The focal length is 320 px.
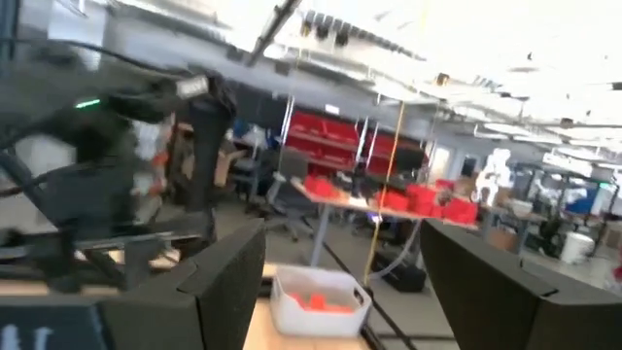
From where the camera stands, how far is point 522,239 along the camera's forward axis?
342.8 cm

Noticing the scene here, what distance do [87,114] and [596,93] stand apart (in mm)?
5660

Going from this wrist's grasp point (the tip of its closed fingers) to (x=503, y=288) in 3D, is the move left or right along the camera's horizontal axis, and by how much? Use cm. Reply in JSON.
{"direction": "right", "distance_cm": 3.0}

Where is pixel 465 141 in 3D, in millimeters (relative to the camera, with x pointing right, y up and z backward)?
(2563, 587, -5247)

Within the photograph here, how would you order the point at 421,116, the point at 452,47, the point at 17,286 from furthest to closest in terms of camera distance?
the point at 421,116 → the point at 452,47 → the point at 17,286

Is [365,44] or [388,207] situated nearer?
[388,207]

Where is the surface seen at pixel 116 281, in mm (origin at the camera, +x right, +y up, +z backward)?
(-382, -204, -604)

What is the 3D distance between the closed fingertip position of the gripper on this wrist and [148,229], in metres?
0.257

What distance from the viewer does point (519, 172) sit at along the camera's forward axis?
16.174 feet

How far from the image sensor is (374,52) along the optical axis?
4.418 metres

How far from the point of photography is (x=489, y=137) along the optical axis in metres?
5.226

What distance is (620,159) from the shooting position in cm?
434.5

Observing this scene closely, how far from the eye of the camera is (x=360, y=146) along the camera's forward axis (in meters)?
4.547

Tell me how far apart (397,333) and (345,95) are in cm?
372.2

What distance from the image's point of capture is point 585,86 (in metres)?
4.095

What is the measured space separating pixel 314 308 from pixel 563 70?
191.79 inches

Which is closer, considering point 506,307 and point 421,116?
point 506,307

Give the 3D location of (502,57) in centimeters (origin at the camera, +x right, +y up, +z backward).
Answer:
(245.5, 152.8, -400.4)

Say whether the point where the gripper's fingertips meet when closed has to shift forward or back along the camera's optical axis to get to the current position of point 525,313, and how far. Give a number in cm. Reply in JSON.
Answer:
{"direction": "back", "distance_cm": 4.9}

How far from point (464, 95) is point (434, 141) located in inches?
32.67

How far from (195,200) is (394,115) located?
4.863 m

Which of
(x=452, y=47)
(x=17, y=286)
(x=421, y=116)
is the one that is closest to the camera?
(x=17, y=286)

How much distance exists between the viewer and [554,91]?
4.372 m

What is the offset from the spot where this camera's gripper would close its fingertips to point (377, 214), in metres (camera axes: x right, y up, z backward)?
(0.531, -0.297, -2.505)

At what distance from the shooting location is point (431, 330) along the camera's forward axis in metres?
2.387

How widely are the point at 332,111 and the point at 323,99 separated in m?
0.242
